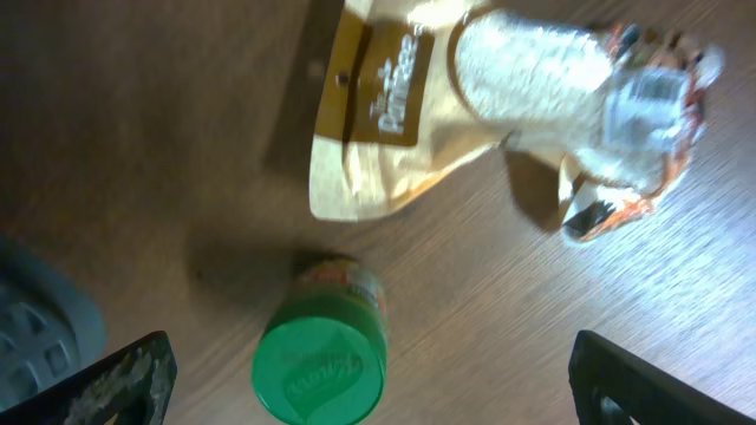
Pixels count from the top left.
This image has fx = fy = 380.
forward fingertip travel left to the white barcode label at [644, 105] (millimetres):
145
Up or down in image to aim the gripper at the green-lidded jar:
down
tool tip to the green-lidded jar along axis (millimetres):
65
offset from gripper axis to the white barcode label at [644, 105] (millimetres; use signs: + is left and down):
(-148, -37)
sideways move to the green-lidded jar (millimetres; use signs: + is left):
+25
